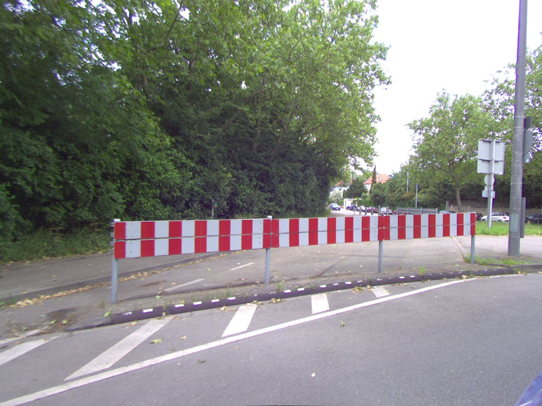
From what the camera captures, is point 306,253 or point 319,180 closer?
point 306,253

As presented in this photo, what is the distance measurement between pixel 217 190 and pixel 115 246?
31.4ft

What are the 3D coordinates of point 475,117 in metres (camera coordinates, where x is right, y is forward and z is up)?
(19.30, 30.82, 7.78)

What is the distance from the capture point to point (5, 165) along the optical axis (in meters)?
7.00

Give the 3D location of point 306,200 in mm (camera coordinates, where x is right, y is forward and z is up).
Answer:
(2546, 23719, 164)

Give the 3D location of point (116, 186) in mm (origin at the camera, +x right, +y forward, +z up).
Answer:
(-4253, 9477, 441)

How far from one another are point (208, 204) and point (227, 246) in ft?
30.5

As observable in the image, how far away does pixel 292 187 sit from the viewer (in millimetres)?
20695

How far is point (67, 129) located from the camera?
8954 mm

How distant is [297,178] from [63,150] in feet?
52.2

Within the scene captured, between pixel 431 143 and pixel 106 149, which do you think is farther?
pixel 431 143

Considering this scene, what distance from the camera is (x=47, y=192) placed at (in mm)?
8361

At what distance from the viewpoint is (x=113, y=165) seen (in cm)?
942

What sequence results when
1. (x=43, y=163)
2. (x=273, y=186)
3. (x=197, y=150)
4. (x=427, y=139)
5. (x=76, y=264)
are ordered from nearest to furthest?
(x=76, y=264) < (x=43, y=163) < (x=197, y=150) < (x=273, y=186) < (x=427, y=139)

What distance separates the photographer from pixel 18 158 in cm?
724

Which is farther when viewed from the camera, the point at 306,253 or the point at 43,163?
the point at 306,253

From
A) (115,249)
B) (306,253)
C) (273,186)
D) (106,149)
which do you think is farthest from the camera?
(273,186)

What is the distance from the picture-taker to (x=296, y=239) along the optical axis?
617cm

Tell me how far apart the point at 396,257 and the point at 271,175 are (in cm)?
1085

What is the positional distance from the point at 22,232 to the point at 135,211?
2953 mm

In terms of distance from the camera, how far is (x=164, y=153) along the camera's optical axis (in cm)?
1155

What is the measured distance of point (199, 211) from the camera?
532 inches

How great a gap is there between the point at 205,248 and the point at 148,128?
574cm
